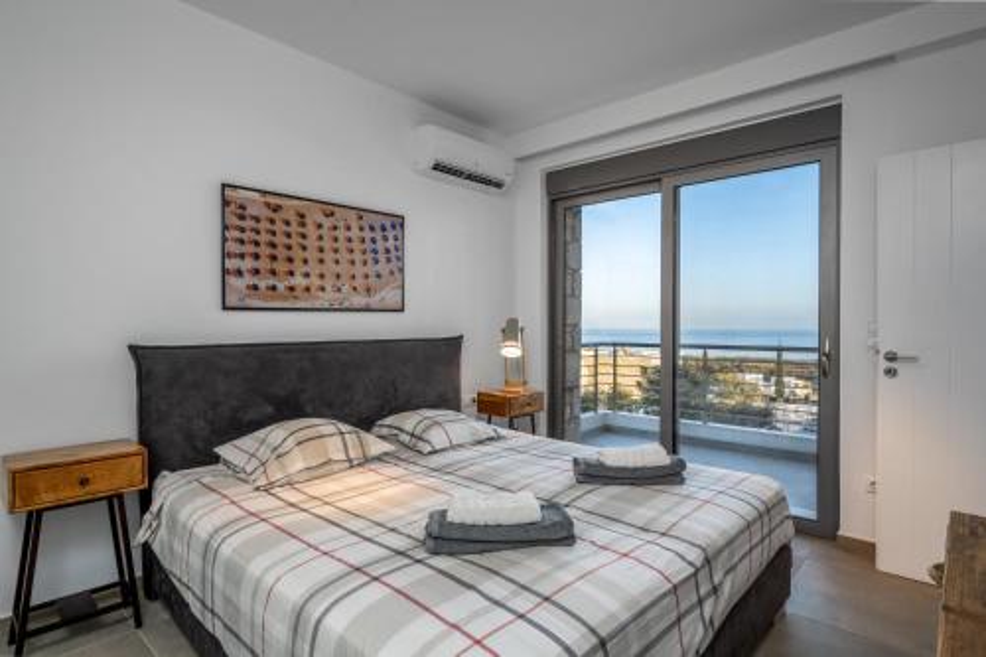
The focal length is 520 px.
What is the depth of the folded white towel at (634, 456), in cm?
220.9
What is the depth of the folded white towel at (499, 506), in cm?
157.6
